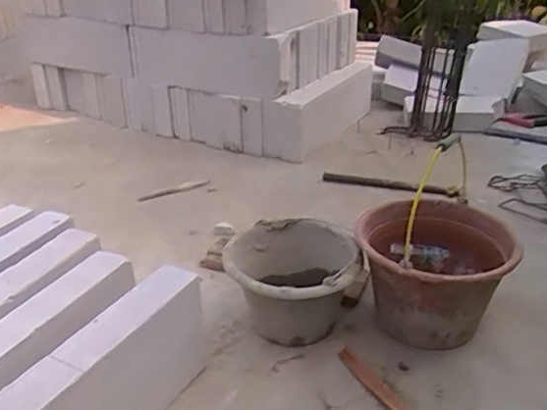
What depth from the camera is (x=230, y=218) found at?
4.635 feet

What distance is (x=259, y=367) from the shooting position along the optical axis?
102.9cm

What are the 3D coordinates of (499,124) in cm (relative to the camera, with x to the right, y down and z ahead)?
(65.5, -23.5, 172.5)

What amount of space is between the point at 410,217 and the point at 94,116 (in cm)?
153.6

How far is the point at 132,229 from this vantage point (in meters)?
1.54

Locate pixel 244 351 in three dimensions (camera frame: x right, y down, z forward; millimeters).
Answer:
(-54, 268, 1063)

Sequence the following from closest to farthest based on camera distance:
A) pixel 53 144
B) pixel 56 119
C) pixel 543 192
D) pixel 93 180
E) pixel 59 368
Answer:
pixel 59 368 → pixel 543 192 → pixel 93 180 → pixel 53 144 → pixel 56 119

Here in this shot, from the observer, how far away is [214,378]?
100.1 centimetres

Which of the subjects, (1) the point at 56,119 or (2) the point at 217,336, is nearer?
(2) the point at 217,336

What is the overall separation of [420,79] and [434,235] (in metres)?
1.12

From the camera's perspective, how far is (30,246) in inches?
41.74

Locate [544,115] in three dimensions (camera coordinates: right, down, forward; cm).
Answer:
(75.9, -25.2, 167.0)

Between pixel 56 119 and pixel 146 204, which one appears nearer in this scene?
pixel 146 204

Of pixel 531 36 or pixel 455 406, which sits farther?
pixel 531 36

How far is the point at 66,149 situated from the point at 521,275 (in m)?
1.53

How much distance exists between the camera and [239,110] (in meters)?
1.87

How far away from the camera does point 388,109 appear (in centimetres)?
209.3

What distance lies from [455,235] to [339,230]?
20.9 centimetres

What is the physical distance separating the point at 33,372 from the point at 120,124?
1535 mm

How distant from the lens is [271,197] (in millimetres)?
1757

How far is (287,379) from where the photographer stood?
100.1 centimetres

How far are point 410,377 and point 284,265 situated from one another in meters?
0.31

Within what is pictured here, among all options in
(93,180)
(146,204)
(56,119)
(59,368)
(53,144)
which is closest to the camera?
(59,368)
